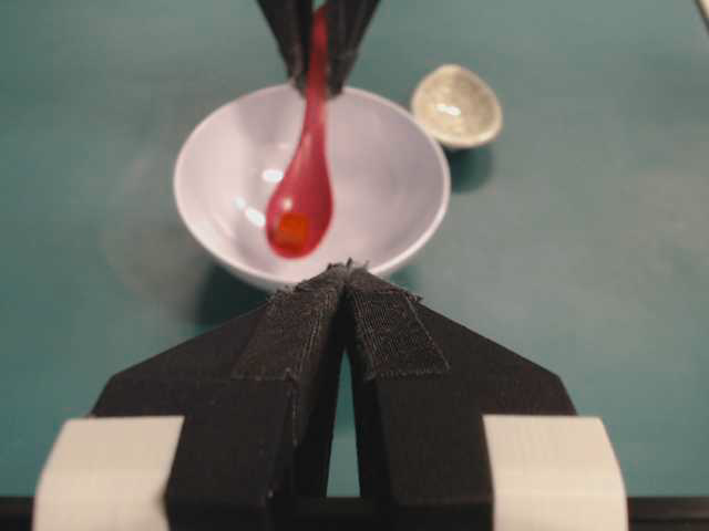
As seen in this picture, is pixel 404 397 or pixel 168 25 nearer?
pixel 404 397

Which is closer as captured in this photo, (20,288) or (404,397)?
(404,397)

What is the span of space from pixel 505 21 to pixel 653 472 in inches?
13.95

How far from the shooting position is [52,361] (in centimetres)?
34.9

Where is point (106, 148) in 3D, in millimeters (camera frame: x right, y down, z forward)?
(-146, -70, 437)

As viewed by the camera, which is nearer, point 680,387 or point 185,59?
point 680,387

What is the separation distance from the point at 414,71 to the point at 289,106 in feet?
0.442

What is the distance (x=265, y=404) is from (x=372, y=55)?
45.7 centimetres

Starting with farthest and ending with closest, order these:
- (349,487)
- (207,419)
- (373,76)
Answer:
(373,76), (349,487), (207,419)

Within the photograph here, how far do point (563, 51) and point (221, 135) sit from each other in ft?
0.930

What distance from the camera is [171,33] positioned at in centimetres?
50.9

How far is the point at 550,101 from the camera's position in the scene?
0.488m

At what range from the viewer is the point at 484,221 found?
41.9cm

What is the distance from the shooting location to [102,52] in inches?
19.39

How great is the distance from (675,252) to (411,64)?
219mm

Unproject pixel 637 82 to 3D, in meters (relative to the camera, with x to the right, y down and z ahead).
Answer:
(0.213, -0.129, 0.505)

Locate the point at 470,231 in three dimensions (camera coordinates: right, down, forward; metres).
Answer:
(0.075, -0.017, 0.414)

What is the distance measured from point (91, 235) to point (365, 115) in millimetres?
169

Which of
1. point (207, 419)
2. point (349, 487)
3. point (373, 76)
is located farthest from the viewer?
point (373, 76)

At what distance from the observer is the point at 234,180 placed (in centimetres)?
39.0

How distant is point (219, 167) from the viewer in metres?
0.381

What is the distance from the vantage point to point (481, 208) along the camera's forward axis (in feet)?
1.395

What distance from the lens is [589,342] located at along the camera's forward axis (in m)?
0.373
